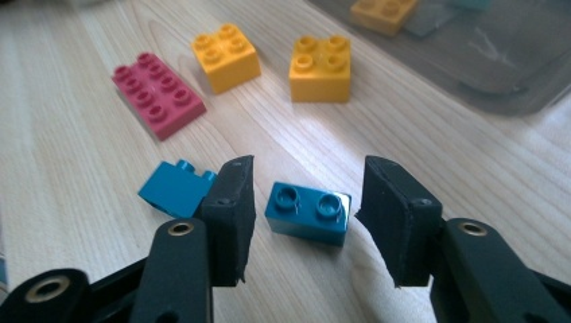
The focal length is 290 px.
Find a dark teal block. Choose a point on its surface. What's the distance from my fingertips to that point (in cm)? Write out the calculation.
Where the fingertips would meet: at (307, 178), depth ≈ 11.2 cm
Dark teal block: at (306, 211), depth ≈ 11.2 cm
Forward = object depth - fingertip depth = 11.2 - 11.2 = 0.0 cm
Right of the fingertips ≈ -0.1 cm
Down from the fingertips ≈ 1.3 cm
Straight-line distance = √(forward² + right² + down²) = √(0.0² + (-0.1)² + 1.3²) = 1.3 cm
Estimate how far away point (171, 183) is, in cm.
13.0
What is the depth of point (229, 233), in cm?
7.2
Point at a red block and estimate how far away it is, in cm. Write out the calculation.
Pixel: (163, 100)
Edges: (135, 111), (176, 76)
Span in pixels = √((176 - 135)² + (111 - 76)²) = 54 px
Actual span ≈ 3.0 cm
Distance from the camera = focal length · actual span / span in pixels = 290 · 3.0 / 54 = 16.1 cm
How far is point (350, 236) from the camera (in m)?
0.124
